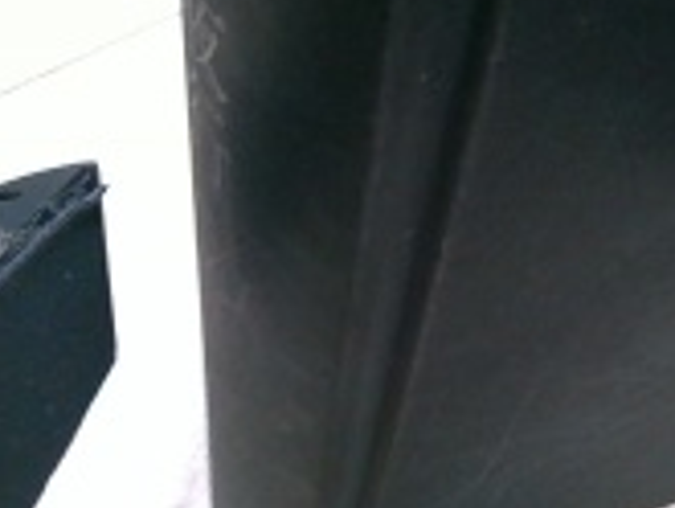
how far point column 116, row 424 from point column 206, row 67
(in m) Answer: 0.122
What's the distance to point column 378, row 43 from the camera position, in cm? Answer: 7.2
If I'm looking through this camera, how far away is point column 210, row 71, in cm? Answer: 7.3
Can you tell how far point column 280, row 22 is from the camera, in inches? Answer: 2.7
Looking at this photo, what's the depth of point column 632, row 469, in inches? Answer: 5.9
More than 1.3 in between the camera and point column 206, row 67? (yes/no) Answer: yes
